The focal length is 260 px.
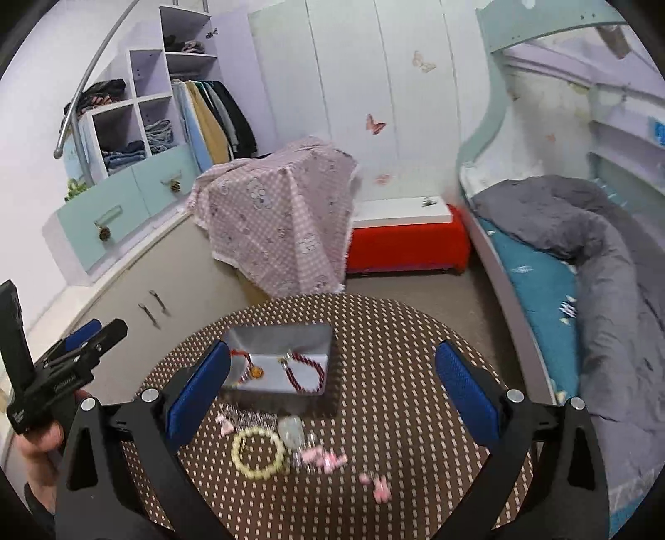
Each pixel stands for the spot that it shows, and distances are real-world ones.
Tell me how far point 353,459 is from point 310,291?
2.691 feet

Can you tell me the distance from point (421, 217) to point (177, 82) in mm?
1482

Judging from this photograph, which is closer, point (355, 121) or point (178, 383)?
point (178, 383)

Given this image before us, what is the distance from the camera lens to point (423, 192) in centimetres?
151.5

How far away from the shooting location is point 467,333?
42.57 inches

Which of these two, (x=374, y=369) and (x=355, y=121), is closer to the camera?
(x=374, y=369)

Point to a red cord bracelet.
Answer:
(245,365)

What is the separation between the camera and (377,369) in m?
0.30

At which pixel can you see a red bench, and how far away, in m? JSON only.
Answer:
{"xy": [407, 245], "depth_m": 1.373}

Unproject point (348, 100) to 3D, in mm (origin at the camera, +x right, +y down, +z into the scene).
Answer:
(103, -994, 1260)

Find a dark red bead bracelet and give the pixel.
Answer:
(306, 371)

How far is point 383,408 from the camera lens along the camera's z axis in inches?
10.18

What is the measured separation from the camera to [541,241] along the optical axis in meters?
0.78

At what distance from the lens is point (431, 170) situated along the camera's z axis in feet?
4.66

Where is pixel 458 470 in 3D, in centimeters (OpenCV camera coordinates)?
(12.7, 20.0, 17.5)

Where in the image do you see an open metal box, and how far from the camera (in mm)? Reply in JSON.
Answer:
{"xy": [282, 384], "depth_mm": 307}

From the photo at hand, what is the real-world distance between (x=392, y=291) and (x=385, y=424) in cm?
122.5

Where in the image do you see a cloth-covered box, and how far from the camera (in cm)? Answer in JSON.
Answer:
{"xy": [282, 224], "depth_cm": 97.6}

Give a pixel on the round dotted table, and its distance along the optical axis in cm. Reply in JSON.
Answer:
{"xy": [395, 394], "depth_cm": 27.0}

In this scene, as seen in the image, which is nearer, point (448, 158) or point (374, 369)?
point (374, 369)

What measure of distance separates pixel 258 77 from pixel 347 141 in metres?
0.70

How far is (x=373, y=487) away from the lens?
0.18 metres

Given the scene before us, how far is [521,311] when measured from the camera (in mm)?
664
